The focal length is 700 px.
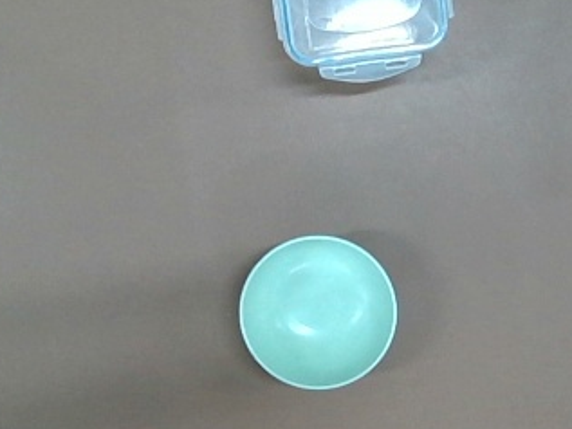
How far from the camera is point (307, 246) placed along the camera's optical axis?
0.627m

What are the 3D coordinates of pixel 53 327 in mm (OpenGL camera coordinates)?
(-212, -104, -657)

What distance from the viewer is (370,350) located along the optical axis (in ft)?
2.013

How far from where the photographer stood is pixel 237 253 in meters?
0.641

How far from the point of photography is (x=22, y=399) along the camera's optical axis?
2.178 ft

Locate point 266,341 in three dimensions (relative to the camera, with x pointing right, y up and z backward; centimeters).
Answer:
(-1.7, -11.4, -62.4)

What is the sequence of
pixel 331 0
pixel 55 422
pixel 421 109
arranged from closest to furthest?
pixel 331 0 < pixel 421 109 < pixel 55 422

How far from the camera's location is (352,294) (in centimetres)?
62.8

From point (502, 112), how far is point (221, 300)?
305 millimetres

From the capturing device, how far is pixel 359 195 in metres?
0.629

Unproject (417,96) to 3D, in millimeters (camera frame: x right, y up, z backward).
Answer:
(118, 105, -617)

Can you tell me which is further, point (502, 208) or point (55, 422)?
point (55, 422)

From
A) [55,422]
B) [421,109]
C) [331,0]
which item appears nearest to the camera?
[331,0]

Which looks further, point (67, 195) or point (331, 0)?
point (67, 195)

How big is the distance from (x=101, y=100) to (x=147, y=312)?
19.4cm

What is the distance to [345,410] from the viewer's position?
2.110ft

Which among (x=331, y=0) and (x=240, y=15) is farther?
(x=240, y=15)

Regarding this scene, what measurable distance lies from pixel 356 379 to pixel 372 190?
0.169 metres

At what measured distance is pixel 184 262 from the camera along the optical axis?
644mm

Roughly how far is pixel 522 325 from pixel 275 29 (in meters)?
0.348

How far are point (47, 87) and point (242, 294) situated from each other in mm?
250

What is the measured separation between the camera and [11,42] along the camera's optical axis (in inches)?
25.20

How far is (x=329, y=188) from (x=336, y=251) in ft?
0.187
